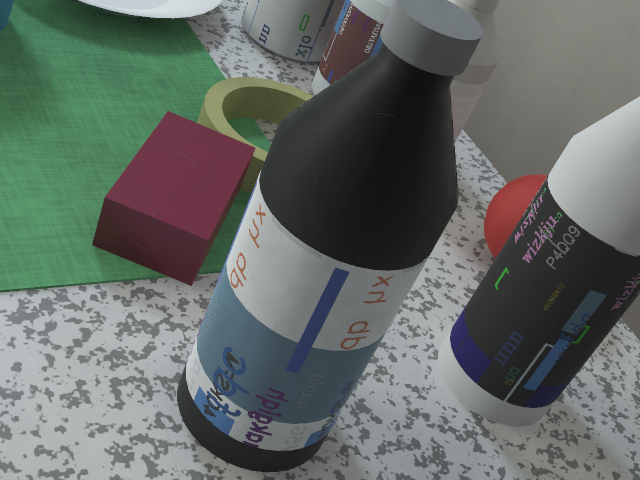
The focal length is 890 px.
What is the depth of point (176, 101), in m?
0.562
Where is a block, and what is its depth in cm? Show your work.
Pixel: (173, 198)
Opposite edges: (121, 174), (225, 218)
Span in the image = √((225 − 121)² + (218 − 174)²) = 113 px
Actual span ≈ 5.5 cm
Distance from the camera = focal length × actual span ÷ span in the image = 890 × 5.5 ÷ 113 = 43.3 cm
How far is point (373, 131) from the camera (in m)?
0.286
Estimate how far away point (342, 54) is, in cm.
60.9
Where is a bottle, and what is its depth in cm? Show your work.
Pixel: (330, 245)
Opposite edges: (255, 185), (417, 276)
Span in the image = √((417 − 255)² + (276 − 185)²) = 186 px
Actual span ≈ 6.6 cm
Distance from the camera = focal length × actual span ÷ span in the image = 890 × 6.6 ÷ 186 = 31.6 cm
